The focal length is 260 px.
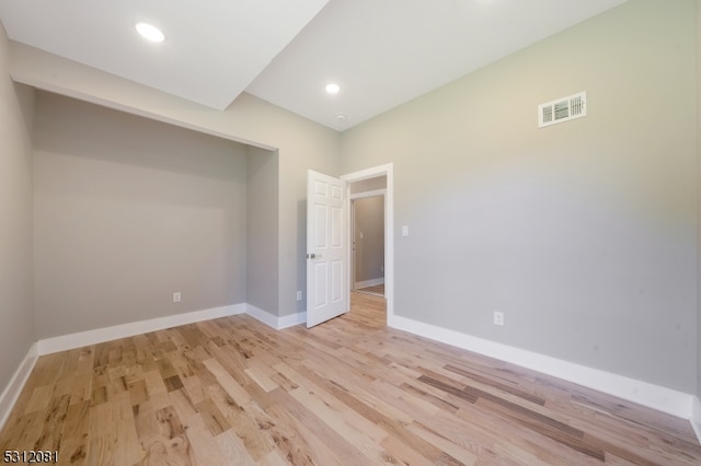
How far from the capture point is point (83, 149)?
8.79ft

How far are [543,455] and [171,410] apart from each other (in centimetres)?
221

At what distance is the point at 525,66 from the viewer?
226cm

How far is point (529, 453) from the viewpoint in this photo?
53.8 inches

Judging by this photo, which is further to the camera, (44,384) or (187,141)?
(187,141)

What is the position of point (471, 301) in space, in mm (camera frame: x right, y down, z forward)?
(1204, 681, 2572)

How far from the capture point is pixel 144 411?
1676 millimetres

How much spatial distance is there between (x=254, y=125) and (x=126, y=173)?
153 cm

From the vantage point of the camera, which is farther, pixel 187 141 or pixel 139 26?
pixel 187 141

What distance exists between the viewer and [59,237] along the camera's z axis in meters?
2.56

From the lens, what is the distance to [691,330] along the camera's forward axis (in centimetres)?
162

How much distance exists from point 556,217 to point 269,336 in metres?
3.04

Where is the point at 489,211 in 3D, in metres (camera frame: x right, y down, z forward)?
(1.32, -0.20, 2.46)

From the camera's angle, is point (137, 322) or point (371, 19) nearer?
point (371, 19)

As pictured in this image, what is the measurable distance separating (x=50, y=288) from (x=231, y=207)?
194 cm

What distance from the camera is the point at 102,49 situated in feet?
6.18

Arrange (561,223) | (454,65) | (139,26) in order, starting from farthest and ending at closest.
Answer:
(454,65)
(561,223)
(139,26)

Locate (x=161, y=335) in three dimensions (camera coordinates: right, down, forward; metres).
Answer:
(-2.16, 1.17, 2.95)

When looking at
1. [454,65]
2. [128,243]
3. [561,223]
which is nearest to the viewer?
[561,223]

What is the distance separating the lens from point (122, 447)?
4.55 ft

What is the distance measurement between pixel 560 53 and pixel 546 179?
1.01 m

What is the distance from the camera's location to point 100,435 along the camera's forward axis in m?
1.47

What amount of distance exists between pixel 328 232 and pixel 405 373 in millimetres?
1965
